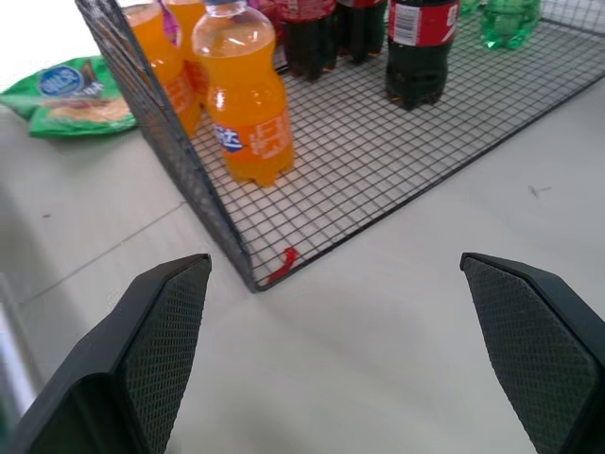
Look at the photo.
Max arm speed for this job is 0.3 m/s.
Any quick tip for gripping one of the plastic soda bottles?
Grip gently around the middle, keep upright

Can you measure pixel x=233, y=127 to the orange bottle at x=250, y=95?
Approximately 2.8 cm

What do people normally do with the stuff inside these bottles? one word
Drink

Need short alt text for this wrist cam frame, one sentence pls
Gripper fingers over a pale surface, facing a black mesh rack of soda bottles with a green packet beside it.

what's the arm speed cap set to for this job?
The arm speed is capped at 0.3 m/s.

